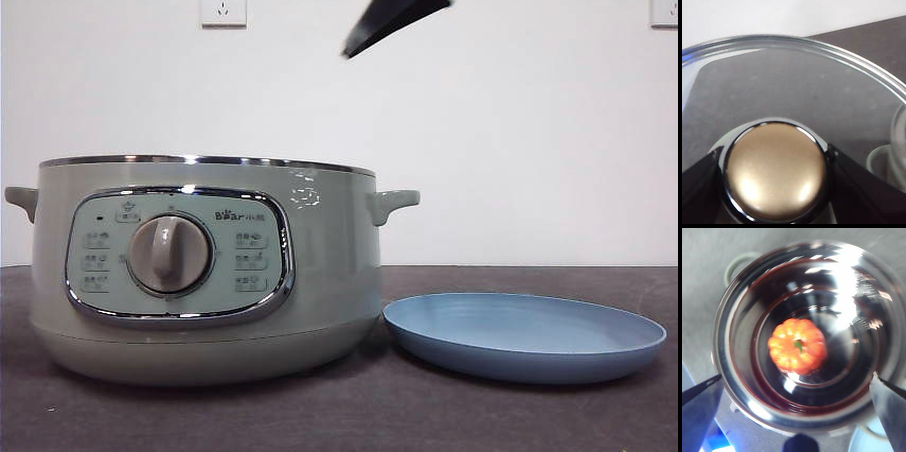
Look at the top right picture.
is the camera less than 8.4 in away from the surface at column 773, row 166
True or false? true
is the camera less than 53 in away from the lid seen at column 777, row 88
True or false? true
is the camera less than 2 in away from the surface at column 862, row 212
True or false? false
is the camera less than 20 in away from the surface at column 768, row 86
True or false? false
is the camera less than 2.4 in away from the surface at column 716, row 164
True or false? false
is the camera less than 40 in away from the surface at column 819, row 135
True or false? true
